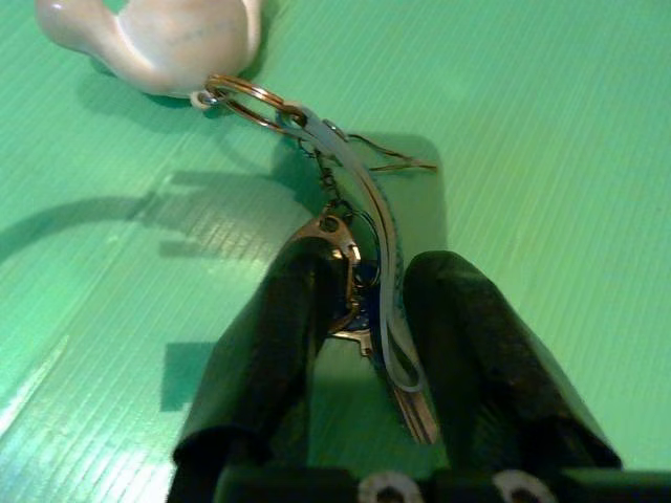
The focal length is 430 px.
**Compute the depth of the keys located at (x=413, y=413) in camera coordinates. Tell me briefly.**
I'd say 3.9 inches.

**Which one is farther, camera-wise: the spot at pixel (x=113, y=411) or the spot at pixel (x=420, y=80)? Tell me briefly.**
Probably the spot at pixel (x=420, y=80).

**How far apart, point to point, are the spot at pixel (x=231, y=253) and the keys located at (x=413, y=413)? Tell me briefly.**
Approximately 2.4 inches.

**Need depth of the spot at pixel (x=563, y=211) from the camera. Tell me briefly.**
It's about 5.5 inches away.

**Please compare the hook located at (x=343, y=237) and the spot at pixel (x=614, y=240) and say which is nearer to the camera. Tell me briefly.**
The hook located at (x=343, y=237) is in front.

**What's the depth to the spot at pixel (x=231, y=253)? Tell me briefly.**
Depth: 4.4 inches.

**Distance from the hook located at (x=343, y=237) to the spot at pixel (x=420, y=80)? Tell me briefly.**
About 2.8 inches, straight-line.

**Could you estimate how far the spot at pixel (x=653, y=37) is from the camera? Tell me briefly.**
6.6 inches or so.

